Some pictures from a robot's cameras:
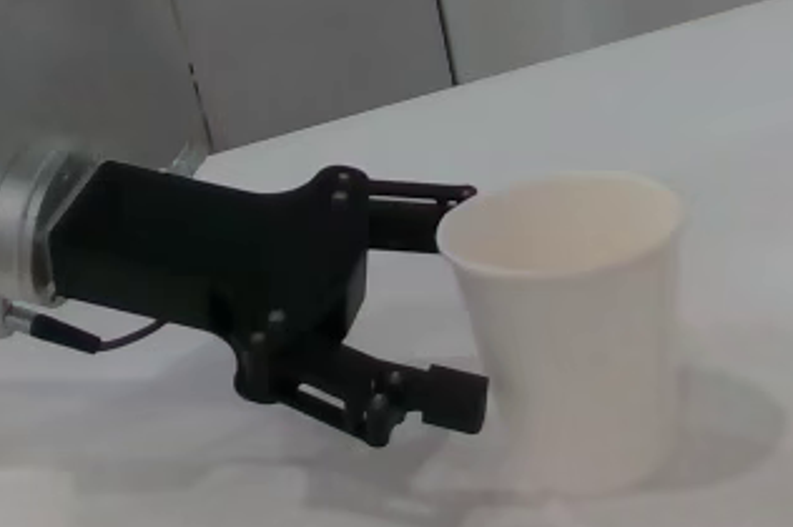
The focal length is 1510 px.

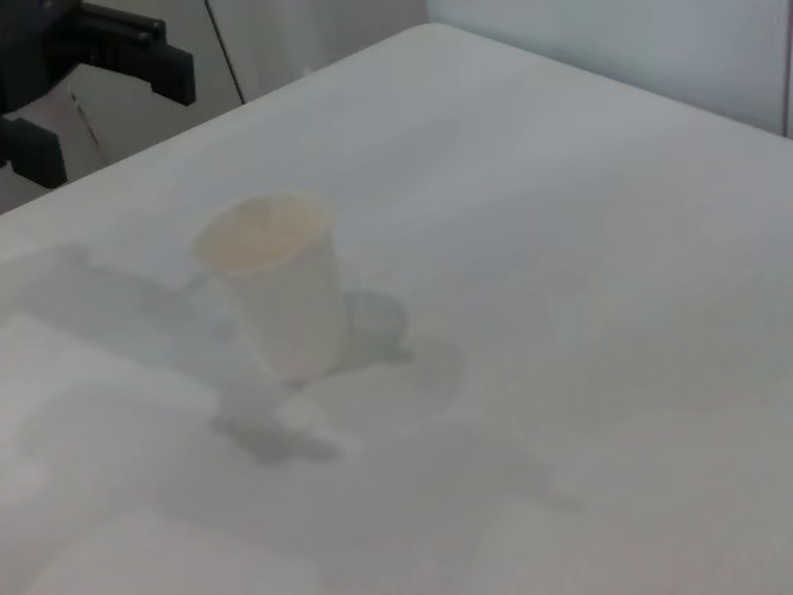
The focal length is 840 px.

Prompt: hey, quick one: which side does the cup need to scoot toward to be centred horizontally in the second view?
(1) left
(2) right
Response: (2)

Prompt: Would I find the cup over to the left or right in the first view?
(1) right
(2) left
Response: (1)

